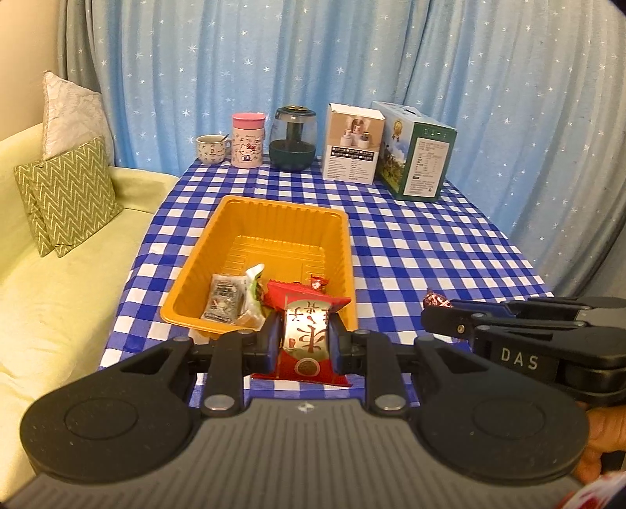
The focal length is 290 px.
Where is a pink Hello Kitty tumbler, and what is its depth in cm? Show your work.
Position in the image: (247, 146)
Opposite edges: (231, 139), (264, 141)
Size in pixels = √((264 − 231)² + (141 − 139)²) = 33 px
True size ≈ 8.7 cm
Depth = focal length × true size / size in pixels = 290 × 8.7 / 33 = 76.5 cm
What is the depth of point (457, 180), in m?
0.983
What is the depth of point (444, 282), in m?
0.474
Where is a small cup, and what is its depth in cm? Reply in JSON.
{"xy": [211, 149], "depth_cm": 71.9}
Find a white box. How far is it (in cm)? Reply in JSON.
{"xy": [352, 143], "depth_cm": 68.5}
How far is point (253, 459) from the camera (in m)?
0.043
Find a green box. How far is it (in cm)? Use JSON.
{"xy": [419, 157], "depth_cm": 62.8}
